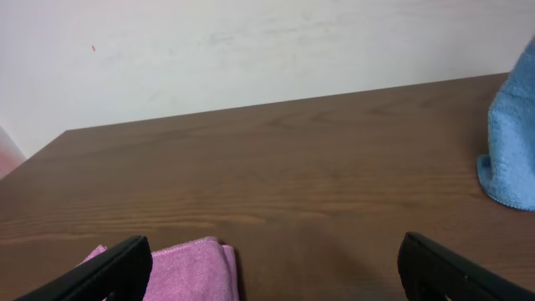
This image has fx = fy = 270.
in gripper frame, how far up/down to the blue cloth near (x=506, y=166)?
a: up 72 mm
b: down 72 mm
b

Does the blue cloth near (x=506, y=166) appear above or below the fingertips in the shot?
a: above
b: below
a

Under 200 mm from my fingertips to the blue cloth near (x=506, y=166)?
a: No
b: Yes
a

